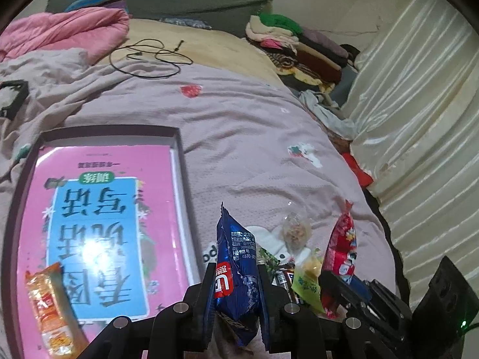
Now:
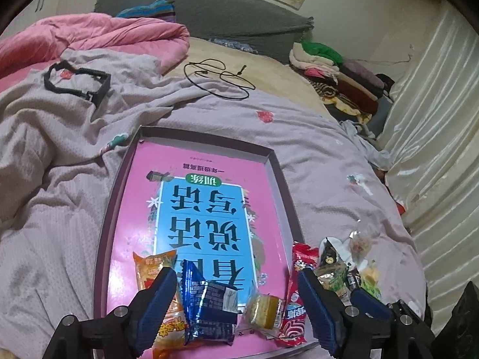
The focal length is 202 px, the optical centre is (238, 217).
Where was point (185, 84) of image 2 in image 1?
[107, 71]
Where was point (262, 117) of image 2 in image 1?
[187, 92]
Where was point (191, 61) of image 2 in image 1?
[127, 44]
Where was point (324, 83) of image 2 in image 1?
[281, 53]
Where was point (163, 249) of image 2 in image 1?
[51, 263]
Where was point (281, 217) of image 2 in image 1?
[180, 209]
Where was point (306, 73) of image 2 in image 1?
[262, 44]
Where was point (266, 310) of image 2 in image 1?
hidden
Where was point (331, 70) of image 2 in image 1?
[290, 41]
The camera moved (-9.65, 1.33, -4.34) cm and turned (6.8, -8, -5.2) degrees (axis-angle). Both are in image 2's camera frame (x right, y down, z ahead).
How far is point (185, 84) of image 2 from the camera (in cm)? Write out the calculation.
Match in image 1: (107, 71)
Lens distortion: too large to triangulate
Depth by eye ~ 42.0 cm
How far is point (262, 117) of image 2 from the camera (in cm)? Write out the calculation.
Match in image 1: (187, 92)
Lens distortion: too large to triangulate
Depth by eye ~ 46.1 cm
